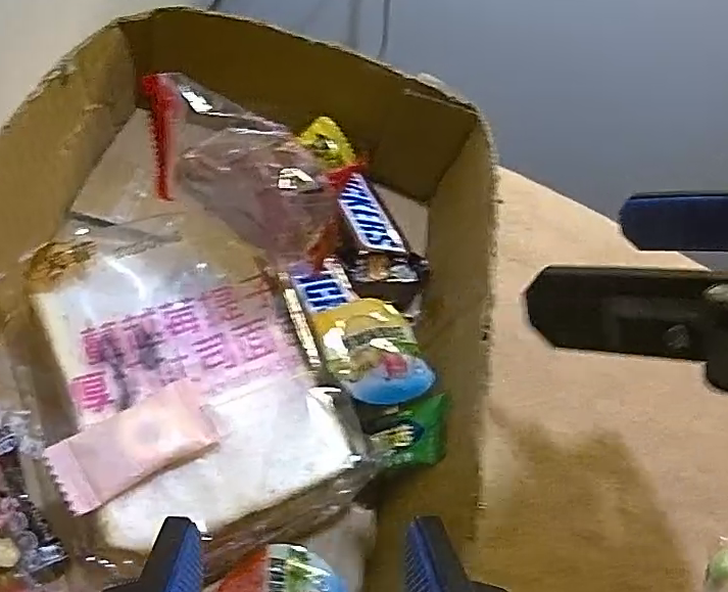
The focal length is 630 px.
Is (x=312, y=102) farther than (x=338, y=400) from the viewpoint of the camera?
Yes

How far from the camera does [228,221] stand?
0.619 ft

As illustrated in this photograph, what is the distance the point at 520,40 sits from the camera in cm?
65.5

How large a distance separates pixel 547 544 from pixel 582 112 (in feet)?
2.005

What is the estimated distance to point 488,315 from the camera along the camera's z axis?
19.9 centimetres

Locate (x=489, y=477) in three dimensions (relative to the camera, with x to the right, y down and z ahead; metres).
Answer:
(0.050, 0.070, 0.235)

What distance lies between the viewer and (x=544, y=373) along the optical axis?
27.3 centimetres

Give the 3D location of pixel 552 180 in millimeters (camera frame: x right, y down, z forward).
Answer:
(250, -156, 795)

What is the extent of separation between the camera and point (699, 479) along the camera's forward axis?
27.0 centimetres

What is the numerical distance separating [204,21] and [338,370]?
16.7 centimetres

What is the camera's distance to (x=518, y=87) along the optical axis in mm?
701

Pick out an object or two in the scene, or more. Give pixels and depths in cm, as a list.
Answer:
- small green candy (721, 565): 24.3 cm
- cardboard box (465, 225): 24.7 cm

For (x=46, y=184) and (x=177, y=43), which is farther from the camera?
(x=177, y=43)

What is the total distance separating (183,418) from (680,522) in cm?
22.8

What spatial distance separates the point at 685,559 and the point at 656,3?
1.903 feet

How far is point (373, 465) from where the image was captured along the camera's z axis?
0.611 feet

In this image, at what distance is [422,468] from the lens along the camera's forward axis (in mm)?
193
